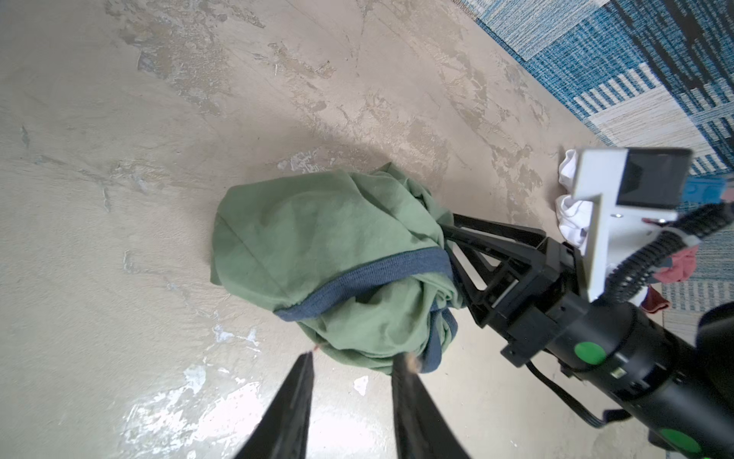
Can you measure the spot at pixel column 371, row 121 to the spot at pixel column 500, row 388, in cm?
About 37.5cm.
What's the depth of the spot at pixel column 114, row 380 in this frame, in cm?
About 19.2cm.
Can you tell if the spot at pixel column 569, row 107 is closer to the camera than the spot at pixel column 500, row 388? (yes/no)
No.
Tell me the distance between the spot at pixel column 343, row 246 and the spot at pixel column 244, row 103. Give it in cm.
About 18.3cm.
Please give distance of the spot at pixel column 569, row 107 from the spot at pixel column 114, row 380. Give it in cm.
About 81.6cm.
